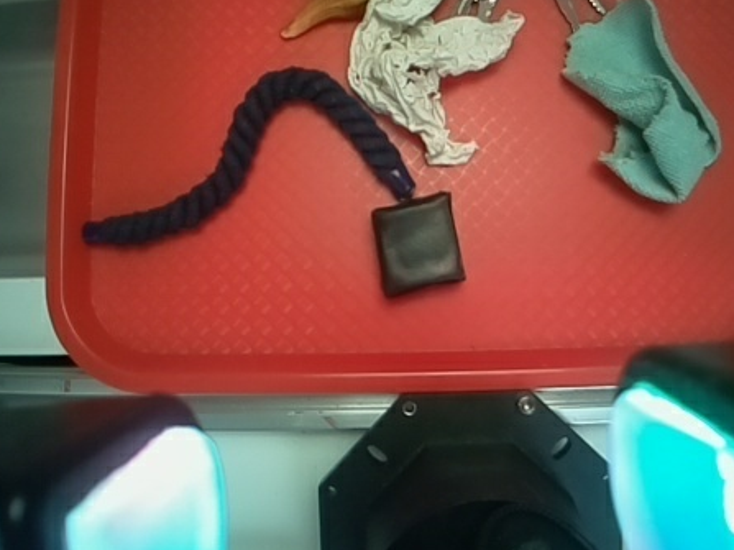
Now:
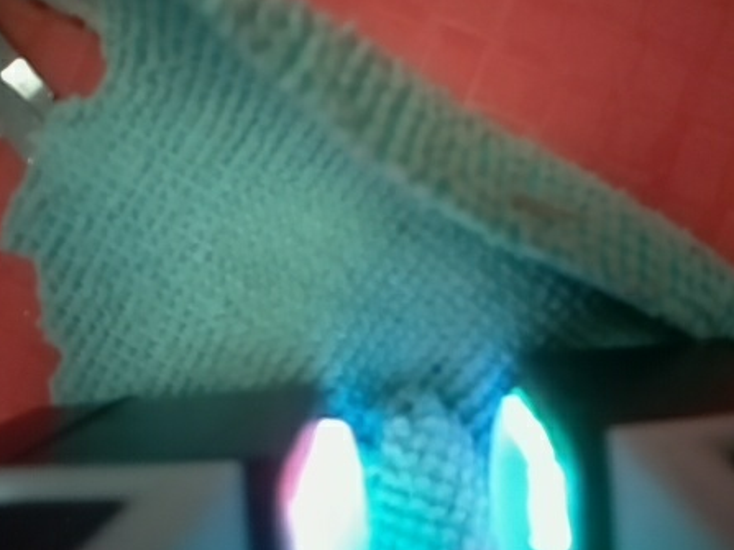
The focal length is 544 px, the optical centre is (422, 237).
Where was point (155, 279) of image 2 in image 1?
[580, 58]
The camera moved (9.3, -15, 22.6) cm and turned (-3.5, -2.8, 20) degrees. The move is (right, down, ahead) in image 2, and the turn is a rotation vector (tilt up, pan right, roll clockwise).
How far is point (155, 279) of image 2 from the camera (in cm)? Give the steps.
Match in image 1: (580, 58)
Lens distortion: small
Corrected for the turn = (580, 58) rotated by (3.5, 2.8, -20) degrees = (533, -32)
Parallax in x = 533 - 155 = 378 px
Pixels from centre = 533 - 422 = 111 px
Depth = (focal length × move right - pixels from centre × move ahead) / parallax = (544 × 9.3 - 111 × 22.6) / 378 = (5059.2 - 2508.6) / 378 = 2550.6 / 378 = 6.7 cm
